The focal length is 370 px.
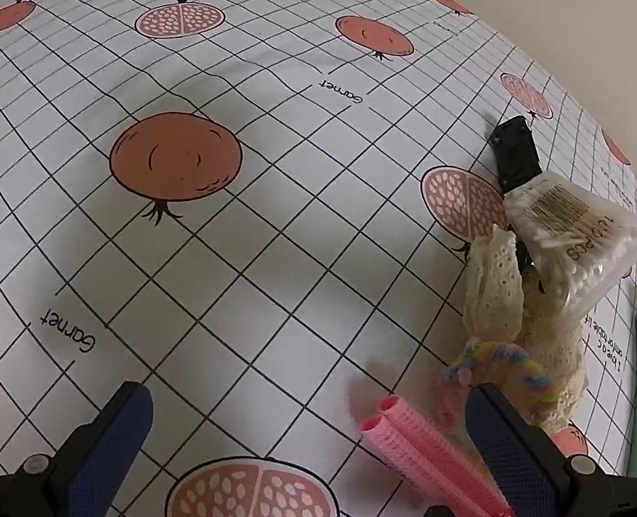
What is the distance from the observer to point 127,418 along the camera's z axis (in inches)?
3.27

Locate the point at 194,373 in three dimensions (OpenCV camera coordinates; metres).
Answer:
(-0.051, 0.047, 0.142)

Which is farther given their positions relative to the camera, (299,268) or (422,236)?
(422,236)

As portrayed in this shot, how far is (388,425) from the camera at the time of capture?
133 millimetres

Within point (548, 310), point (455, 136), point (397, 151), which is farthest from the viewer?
point (455, 136)

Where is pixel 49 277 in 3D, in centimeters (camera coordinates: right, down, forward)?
(-12.4, 0.7, 13.8)

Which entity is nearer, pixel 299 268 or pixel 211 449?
pixel 211 449

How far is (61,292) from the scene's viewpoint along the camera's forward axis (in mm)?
138

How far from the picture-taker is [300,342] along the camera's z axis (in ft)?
0.523

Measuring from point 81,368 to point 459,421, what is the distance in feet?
0.564

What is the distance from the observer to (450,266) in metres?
0.198

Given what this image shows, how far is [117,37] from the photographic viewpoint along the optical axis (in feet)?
0.692

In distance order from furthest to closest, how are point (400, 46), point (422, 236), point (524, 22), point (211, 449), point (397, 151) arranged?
point (524, 22) → point (400, 46) → point (397, 151) → point (422, 236) → point (211, 449)

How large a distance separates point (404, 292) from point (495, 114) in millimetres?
207

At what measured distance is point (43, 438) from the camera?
0.110 m

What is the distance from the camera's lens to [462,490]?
12.8 centimetres

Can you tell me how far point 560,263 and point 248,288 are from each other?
15.0 centimetres

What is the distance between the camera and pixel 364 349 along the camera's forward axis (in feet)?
0.544

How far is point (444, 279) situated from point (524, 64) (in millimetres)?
355

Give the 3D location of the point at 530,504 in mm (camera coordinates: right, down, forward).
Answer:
(50, 56, 62)

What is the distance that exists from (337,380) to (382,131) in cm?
15.6

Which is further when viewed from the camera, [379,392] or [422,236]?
[422,236]

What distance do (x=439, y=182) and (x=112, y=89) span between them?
215mm
